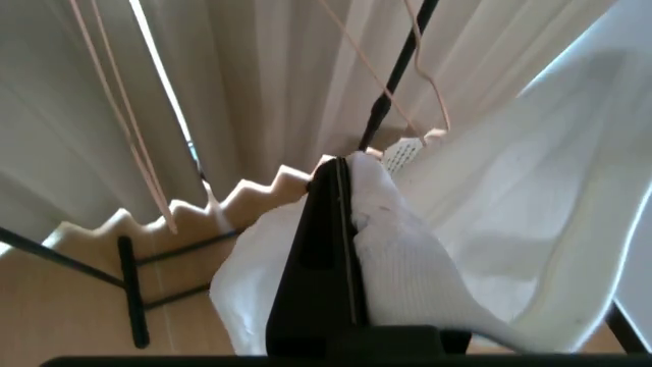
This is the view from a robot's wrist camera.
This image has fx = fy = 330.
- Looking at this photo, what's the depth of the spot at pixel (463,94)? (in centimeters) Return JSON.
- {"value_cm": 136.4}
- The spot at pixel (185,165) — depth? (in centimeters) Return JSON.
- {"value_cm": 106.5}
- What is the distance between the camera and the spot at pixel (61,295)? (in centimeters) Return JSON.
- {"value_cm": 118.0}
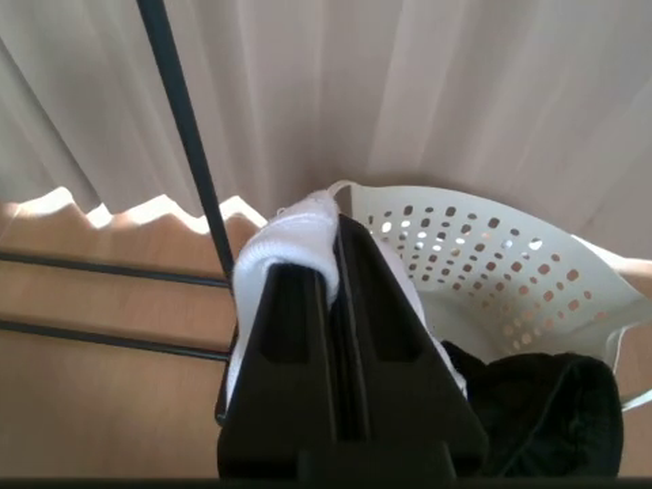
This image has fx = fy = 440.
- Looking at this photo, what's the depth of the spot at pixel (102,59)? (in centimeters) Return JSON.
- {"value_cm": 77.3}
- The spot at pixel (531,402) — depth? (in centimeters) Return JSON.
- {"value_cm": 52.1}
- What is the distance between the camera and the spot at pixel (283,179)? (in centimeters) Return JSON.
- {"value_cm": 94.4}
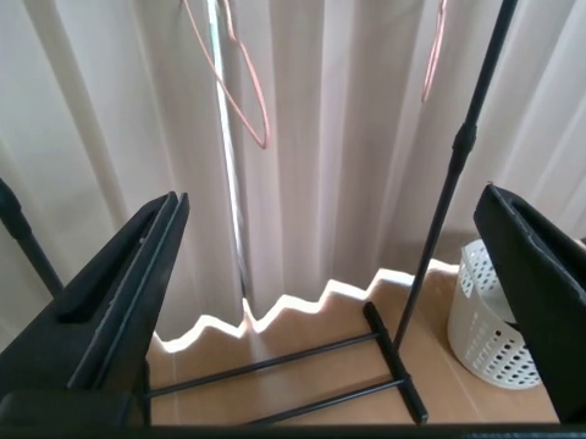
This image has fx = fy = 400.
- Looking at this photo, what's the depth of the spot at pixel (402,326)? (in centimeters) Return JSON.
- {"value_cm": 113.0}
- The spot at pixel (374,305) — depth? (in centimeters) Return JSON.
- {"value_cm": 141.5}
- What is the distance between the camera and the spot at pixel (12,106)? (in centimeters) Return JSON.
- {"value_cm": 72.0}
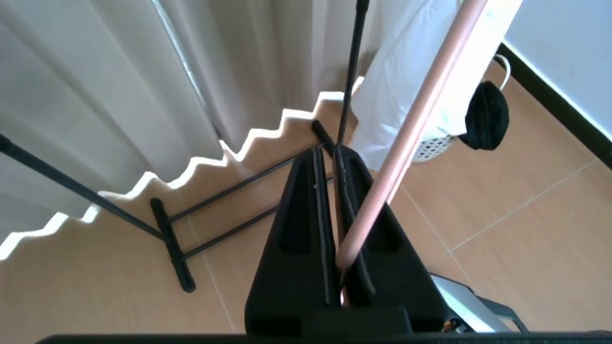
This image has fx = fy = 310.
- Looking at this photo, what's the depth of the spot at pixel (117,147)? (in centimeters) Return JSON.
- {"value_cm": 106.7}
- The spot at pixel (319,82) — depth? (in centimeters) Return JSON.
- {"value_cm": 131.4}
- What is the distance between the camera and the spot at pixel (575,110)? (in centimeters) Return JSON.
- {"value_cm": 139.6}
